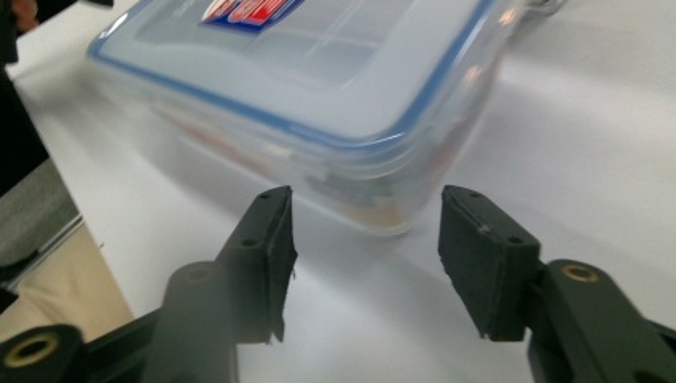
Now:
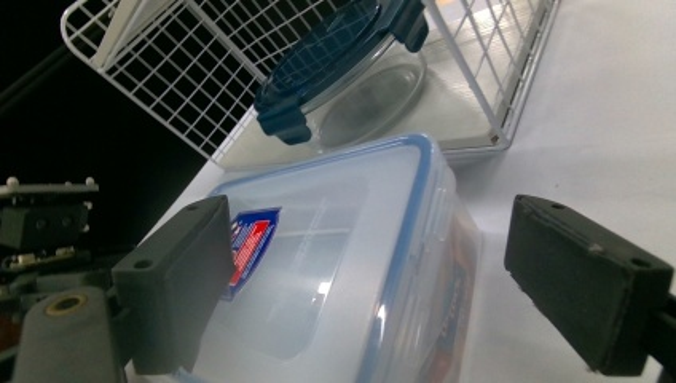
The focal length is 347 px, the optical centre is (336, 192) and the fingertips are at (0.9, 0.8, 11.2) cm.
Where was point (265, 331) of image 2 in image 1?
[302, 63]
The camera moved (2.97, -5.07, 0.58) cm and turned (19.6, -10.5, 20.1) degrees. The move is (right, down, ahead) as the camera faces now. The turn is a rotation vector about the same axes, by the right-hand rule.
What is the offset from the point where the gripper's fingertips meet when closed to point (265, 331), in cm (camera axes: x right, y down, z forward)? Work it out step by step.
In image 1: (302, 63)
Lens distortion: small
With the camera's turn undone = (302, 63) rotated by (-19.6, 10.5, -20.1) degrees = (346, 193)
Parallax in y = 193 − 331 = -138 px
Pixels from centre = 193 − 192 = 1 px
Depth = (focal length × move down − pixels from centre × move ahead) ÷ parallax = (347 × (-5.07) − 1 × 0.58) ÷ (-138) = (-1759.29 − 0.58) ÷ (-138) = -1759.87 ÷ (-138) = 12.8 cm
Right of the camera = (x − centre x) × depth ÷ focal length = (265 − 336) × 12.8 ÷ 347 = -2.6 cm
Down from the camera = (y − centre y) × depth ÷ focal length = (331 − 192) × 12.8 ÷ 347 = 5.1 cm
Offset = (right, down, depth) − fingertips = (-2.6, 5.1, 12.8) − (0.9, 0.8, 11.2) = (-3.5, 4.3, 1.6) cm
Between the fingers? no
